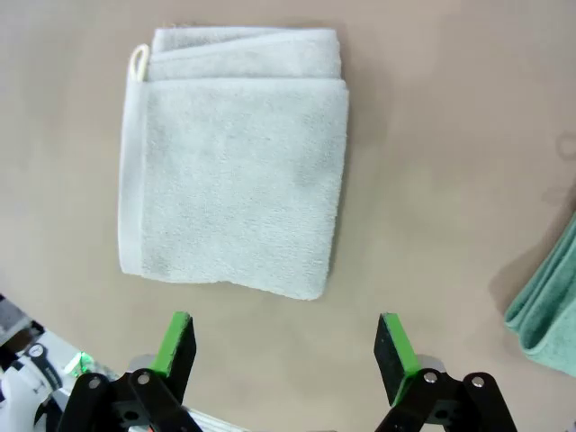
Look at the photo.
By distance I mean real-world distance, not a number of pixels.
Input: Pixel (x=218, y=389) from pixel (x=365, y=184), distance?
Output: 305mm
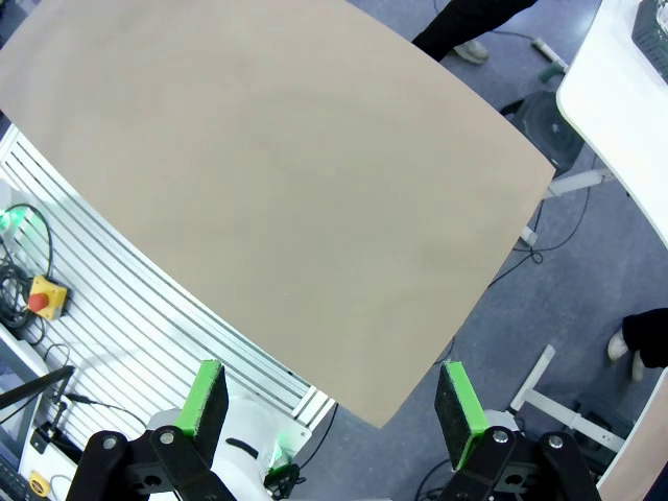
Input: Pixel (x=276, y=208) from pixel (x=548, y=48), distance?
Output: 1889mm
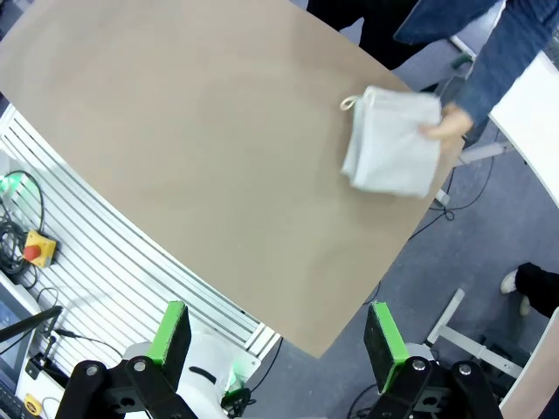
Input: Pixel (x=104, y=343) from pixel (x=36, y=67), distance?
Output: 738mm
